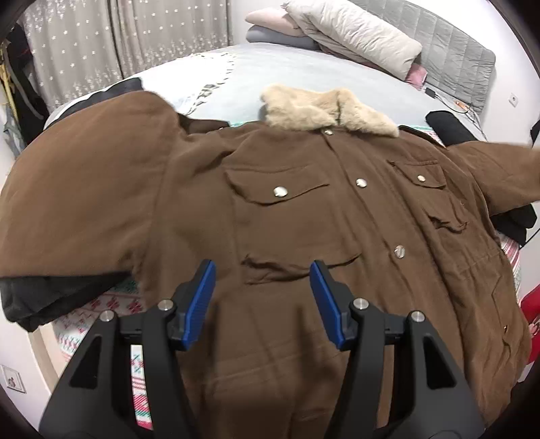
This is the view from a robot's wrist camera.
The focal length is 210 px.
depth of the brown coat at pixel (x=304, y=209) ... 20.4 cm.
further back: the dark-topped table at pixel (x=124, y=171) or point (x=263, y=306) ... No dark-topped table in this image.
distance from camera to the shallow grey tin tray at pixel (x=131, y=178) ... No shallow grey tin tray in view.
